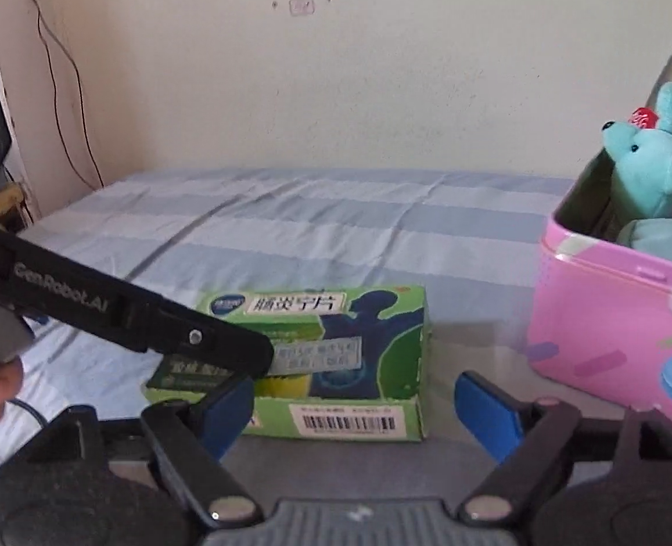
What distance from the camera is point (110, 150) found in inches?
28.60

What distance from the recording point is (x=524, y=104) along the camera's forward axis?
399mm

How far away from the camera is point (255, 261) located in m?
0.320

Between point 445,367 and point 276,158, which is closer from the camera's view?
point 445,367

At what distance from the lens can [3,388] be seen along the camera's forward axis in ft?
0.420

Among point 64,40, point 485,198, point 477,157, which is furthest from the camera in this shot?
point 64,40

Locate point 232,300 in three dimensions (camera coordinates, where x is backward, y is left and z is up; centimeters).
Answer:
(-22.4, 5.5, -1.4)

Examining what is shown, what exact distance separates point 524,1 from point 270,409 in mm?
429

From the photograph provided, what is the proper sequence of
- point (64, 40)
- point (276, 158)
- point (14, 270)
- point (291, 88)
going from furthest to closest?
point (64, 40), point (276, 158), point (291, 88), point (14, 270)

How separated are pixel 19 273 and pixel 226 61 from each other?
52.4cm

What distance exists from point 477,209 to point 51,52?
828 mm

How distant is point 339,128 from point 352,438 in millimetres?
427

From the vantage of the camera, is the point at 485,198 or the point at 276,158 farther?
the point at 276,158

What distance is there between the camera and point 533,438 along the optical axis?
74 millimetres

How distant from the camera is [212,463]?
0.069m

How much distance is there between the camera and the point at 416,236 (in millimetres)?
318

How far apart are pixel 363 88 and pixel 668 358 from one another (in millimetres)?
439

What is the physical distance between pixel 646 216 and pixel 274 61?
1.507 ft

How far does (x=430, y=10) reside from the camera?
39.1 centimetres

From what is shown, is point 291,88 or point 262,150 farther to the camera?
point 262,150

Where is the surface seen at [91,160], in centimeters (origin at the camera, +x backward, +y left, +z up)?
(-75.6, 49.7, 22.7)

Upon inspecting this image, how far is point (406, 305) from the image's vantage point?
182 millimetres

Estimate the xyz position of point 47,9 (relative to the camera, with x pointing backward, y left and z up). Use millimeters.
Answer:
(-591, 579, 520)
